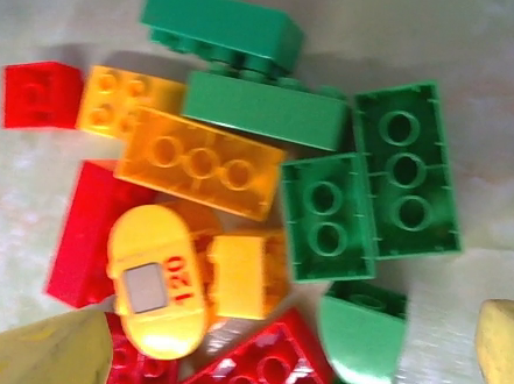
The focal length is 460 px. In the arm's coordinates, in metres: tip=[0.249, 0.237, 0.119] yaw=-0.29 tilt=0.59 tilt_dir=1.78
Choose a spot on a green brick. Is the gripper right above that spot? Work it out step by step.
Green brick: at (399, 130)
Where the gripper would land: (358, 259)
Error right in the picture ≈ 0.016 m
Error up in the picture ≈ 0.049 m
Picture right, in the arm's axes = (cos(yaw), sin(yaw)) = (cos(-0.29), sin(-0.29)) = (0.958, -0.286)
Picture up, in the arm's axes = (-sin(yaw), cos(yaw)) = (0.286, 0.958)
Move = error right · picture right + error up · picture up = 0.016 · (0.958, -0.286) + 0.049 · (0.286, 0.958) = (0.029, 0.042) m
Target = tip + move = (0.249, 0.237) + (0.029, 0.042) = (0.278, 0.279) m
Length of the move = √(0.029² + 0.042²) = 0.051 m
Lined up (within 0.02 m)? 0.051 ≥ 0.02, so no
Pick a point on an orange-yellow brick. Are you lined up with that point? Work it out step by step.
Orange-yellow brick: at (176, 155)
Where the gripper would land: (358, 259)
Error right in the picture ≈ -0.074 m
Error up in the picture ≈ 0.043 m
Picture right, in the arm's axes = (cos(yaw), sin(yaw)) = (cos(-0.29), sin(-0.29)) = (0.958, -0.286)
Picture up, in the arm's axes = (-sin(yaw), cos(yaw)) = (0.286, 0.958)
Move = error right · picture right + error up · picture up = -0.074 · (0.958, -0.286) + 0.043 · (0.286, 0.958) = (-0.059, 0.062) m
Target = tip + move = (0.249, 0.237) + (-0.059, 0.062) = (0.190, 0.299) m
Length of the move = √((-0.059)² + 0.062²) = 0.086 m
Lined up (within 0.02 m)? 0.086 ≥ 0.02, so no
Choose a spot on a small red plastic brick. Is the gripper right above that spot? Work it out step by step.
Small red plastic brick: at (279, 370)
Where the gripper would land: (358, 259)
Error right in the picture ≈ -0.034 m
Error up in the picture ≈ -0.046 m
Picture right, in the arm's axes = (cos(yaw), sin(yaw)) = (cos(-0.29), sin(-0.29)) = (0.958, -0.286)
Picture up, in the arm's axes = (-sin(yaw), cos(yaw)) = (0.286, 0.958)
Move = error right · picture right + error up · picture up = -0.034 · (0.958, -0.286) + (-0.046) · (0.286, 0.958) = (-0.046, -0.034) m
Target = tip + move = (0.249, 0.237) + (-0.046, -0.034) = (0.203, 0.203) m
Length of the move = √((-0.046)² + (-0.034)²) = 0.057 m
Lined up (within 0.02 m)? 0.057 ≥ 0.02, so no
